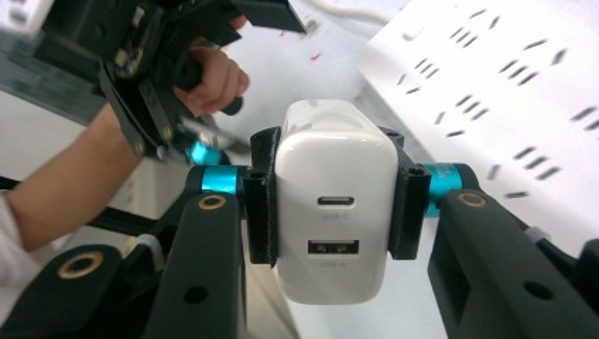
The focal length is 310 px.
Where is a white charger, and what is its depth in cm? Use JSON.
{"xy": [335, 161], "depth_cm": 8.2}
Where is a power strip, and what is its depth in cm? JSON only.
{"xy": [481, 69], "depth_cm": 16.1}
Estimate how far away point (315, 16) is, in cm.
35.4
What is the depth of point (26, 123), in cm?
247.4
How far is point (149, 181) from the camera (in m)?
2.447
